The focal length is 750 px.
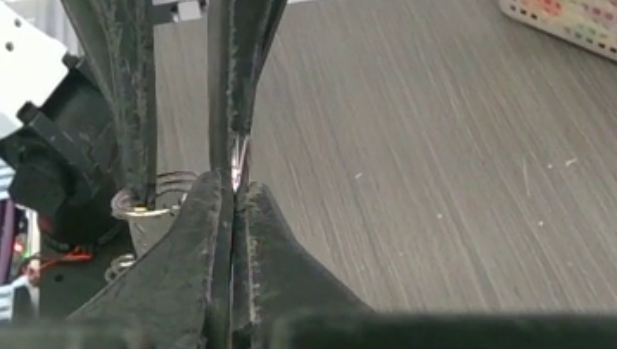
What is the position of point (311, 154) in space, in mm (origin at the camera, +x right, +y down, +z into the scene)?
(2, -17, 610)

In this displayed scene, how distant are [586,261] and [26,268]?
40.2 centimetres

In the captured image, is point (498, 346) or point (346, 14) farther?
point (346, 14)

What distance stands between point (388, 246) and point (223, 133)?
0.396 meters

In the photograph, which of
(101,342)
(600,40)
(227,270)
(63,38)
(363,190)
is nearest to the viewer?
(101,342)

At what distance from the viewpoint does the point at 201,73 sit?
2.201 ft

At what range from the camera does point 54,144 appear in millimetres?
435

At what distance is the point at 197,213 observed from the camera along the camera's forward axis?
4.76 inches

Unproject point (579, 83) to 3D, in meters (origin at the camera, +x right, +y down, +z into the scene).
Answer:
(0.232, -0.079, 0.657)

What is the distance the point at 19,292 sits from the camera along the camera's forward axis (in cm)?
52.0

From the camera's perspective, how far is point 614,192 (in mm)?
587

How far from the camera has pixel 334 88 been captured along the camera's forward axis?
0.656 m

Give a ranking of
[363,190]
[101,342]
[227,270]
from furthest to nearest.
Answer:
1. [363,190]
2. [227,270]
3. [101,342]

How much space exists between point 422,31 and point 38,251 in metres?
0.391

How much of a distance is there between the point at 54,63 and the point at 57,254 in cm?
15.9

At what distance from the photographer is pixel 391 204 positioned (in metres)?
0.580

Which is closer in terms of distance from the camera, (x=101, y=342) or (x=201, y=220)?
(x=101, y=342)

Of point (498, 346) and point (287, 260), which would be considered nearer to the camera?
point (498, 346)

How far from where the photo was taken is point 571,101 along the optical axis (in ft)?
2.112

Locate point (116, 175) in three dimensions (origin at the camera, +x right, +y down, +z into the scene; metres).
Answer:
(-0.131, 0.000, 0.503)

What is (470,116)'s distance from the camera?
634mm

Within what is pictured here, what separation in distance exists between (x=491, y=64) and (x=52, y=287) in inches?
16.28

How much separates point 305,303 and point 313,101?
1.852 feet
